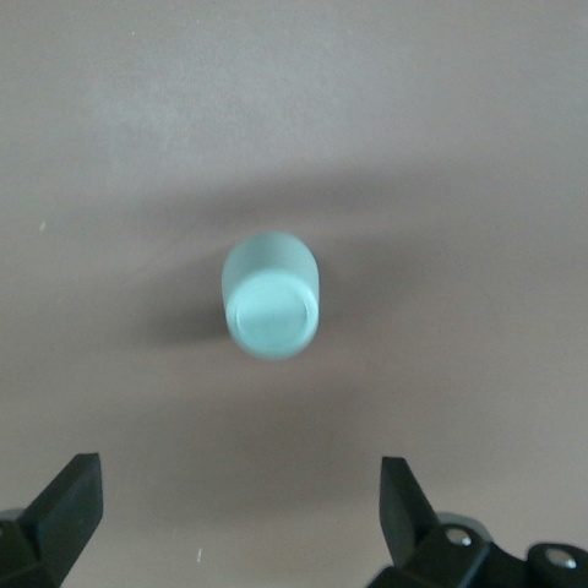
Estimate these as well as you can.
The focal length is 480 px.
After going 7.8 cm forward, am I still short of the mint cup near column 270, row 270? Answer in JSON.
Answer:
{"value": true}
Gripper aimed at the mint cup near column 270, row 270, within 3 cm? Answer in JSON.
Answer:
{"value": false}
